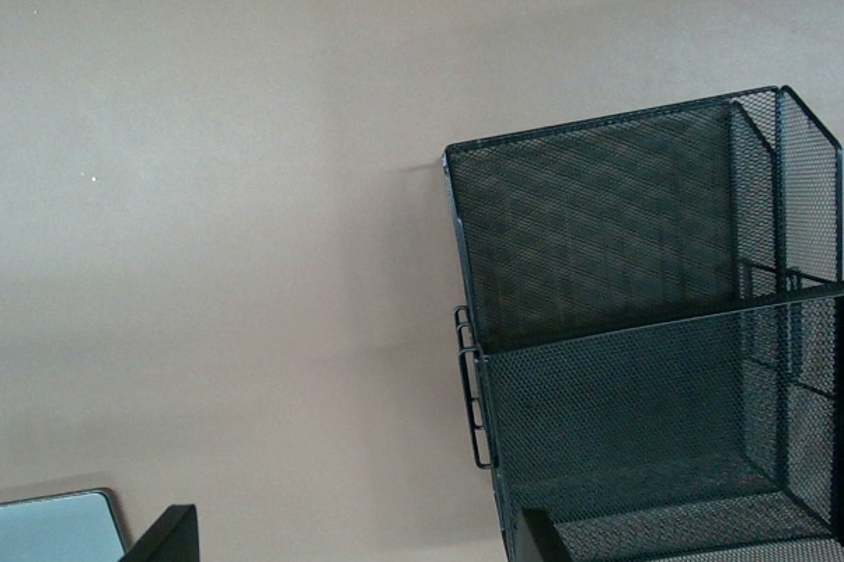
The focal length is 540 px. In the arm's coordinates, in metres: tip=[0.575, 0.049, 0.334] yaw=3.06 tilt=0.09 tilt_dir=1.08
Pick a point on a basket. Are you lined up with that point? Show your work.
Basket: pixel (649, 323)
Going straight down, the gripper lands at: (396, 316)
Gap right in the image ≈ 0.164 m
Gap up in the image ≈ 0.022 m
Image right, in the arm's axes = (cos(yaw), sin(yaw)) = (cos(3.06), sin(3.06)) = (-0.997, 0.082)
Image up, in the arm's axes = (-sin(yaw), cos(yaw)) = (-0.082, -0.997)
Move = gap right × image right + gap up × image up = 0.164 × (-0.997, 0.082) + 0.022 × (-0.082, -0.997) = (-0.165, -0.008) m
Target = tip + move = (0.575, 0.049) + (-0.165, -0.008) = (0.410, 0.041) m
Length of the move = √((-0.165)² + (-0.008)²) = 0.165 m
Lined up (within 0.02 m)? 0.165 ≥ 0.02, so no
